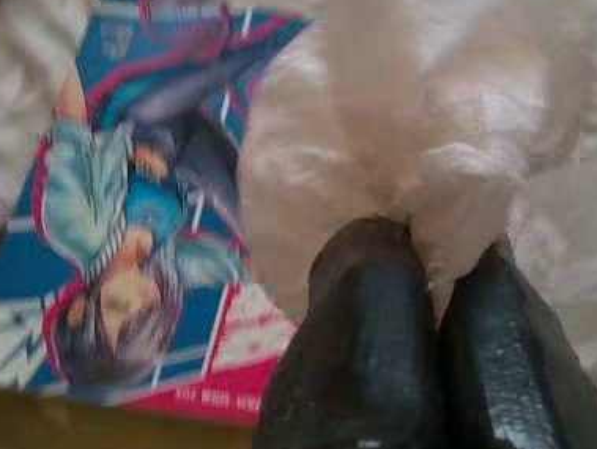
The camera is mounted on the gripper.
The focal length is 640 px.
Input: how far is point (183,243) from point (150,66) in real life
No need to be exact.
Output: about 9 cm
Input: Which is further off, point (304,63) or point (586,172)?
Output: point (586,172)
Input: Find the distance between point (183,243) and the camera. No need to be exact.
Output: about 28 cm
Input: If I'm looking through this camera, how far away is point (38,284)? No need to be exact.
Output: about 27 cm
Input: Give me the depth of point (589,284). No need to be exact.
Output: about 28 cm
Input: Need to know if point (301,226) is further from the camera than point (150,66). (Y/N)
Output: N
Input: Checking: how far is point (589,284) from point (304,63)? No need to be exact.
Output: about 22 cm
